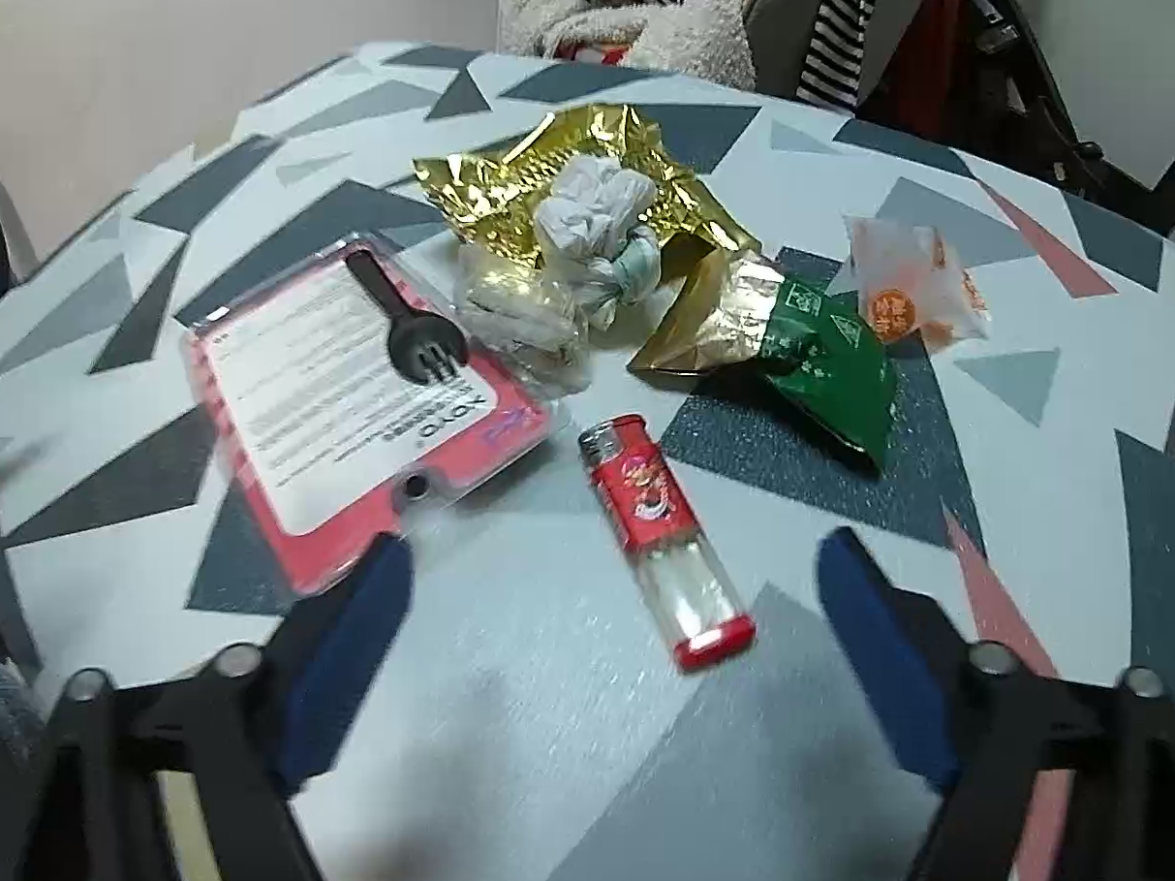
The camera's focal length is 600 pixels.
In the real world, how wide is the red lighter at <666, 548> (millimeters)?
24 millimeters
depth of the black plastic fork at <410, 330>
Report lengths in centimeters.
22.2 centimeters
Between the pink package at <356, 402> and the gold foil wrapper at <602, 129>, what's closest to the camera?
The pink package
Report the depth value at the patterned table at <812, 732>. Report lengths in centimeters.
13.3 centimeters
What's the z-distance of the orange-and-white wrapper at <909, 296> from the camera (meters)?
0.216 meters
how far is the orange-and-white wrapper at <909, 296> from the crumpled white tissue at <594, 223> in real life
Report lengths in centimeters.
12.7 centimeters
